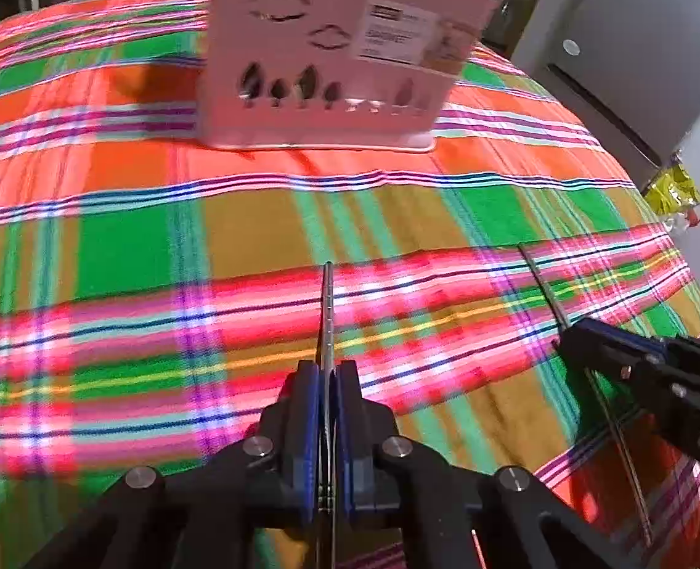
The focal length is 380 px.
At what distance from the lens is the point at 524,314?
0.17m

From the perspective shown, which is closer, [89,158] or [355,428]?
[355,428]

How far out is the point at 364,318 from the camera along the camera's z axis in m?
0.15

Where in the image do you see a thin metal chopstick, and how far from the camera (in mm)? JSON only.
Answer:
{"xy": [327, 310], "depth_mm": 141}

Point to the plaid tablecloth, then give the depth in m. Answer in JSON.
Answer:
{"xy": [87, 225], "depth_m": 0.132}

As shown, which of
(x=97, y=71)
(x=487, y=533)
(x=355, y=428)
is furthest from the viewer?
(x=97, y=71)

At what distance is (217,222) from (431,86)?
0.14 m

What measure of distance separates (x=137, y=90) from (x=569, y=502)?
31.7 cm

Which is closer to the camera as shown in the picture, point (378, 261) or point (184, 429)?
point (184, 429)

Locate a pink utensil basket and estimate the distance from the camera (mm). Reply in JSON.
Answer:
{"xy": [340, 58], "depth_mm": 160}

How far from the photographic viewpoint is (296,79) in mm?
165

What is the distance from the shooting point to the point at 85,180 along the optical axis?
142mm

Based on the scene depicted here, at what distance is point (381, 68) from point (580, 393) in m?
0.19

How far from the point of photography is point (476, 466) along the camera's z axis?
12.3 cm

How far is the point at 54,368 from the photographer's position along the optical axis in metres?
0.10

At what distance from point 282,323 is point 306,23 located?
13.1 centimetres

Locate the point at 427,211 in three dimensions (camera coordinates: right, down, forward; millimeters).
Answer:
(40, -37, 191)

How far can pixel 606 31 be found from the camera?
0.74 metres

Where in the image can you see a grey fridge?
[660,33]

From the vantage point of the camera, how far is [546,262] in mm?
196

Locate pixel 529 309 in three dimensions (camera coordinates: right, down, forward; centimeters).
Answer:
(8.9, 1.3, 17.3)
